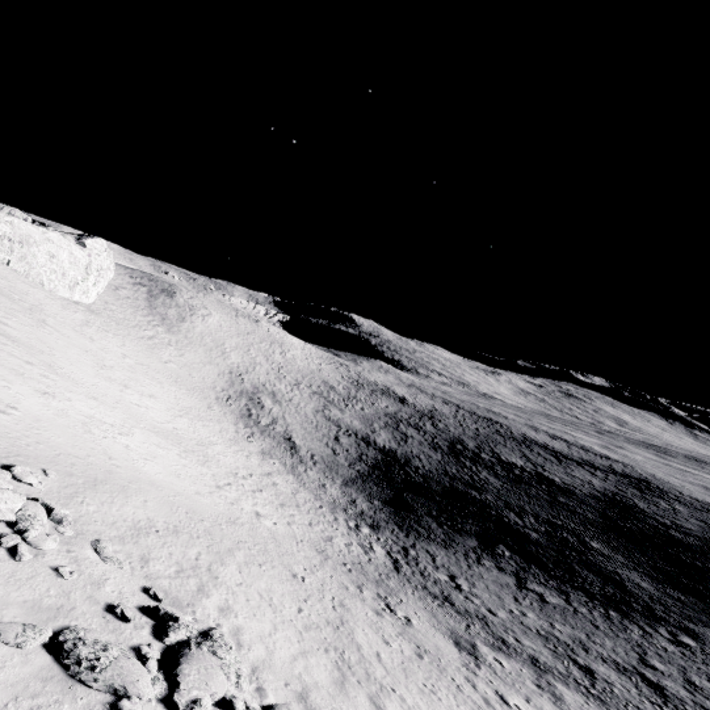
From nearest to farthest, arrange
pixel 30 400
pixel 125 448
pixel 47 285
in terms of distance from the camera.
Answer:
pixel 30 400, pixel 125 448, pixel 47 285

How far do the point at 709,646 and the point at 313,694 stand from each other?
3180 cm

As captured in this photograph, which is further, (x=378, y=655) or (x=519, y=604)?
(x=519, y=604)

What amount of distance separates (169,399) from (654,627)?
43.7 metres

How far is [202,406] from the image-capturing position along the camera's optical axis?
47065mm

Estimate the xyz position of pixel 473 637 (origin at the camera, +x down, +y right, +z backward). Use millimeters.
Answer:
(15126, 6235, -22453)

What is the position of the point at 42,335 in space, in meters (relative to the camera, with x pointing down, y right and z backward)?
(-1.30, -21.96, -28.27)

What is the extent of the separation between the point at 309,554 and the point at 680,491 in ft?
238

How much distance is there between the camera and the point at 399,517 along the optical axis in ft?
136

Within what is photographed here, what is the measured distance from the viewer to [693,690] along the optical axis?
22821 mm

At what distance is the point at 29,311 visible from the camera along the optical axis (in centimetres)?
3139

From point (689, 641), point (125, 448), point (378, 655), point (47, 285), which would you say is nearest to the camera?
point (378, 655)

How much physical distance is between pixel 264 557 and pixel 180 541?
19.3ft

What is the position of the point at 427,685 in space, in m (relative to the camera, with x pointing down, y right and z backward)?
(12.35, 2.64, -15.51)

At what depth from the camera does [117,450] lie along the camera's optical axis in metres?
20.7

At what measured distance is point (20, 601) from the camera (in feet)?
28.0

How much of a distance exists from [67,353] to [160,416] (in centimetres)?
829

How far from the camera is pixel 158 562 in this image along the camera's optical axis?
45.5 feet

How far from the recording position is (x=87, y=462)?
56.7 feet

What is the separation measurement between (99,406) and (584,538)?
46527 mm

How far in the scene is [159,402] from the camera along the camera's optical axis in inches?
1481

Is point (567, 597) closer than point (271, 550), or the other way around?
point (271, 550)

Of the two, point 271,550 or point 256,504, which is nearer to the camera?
point 271,550
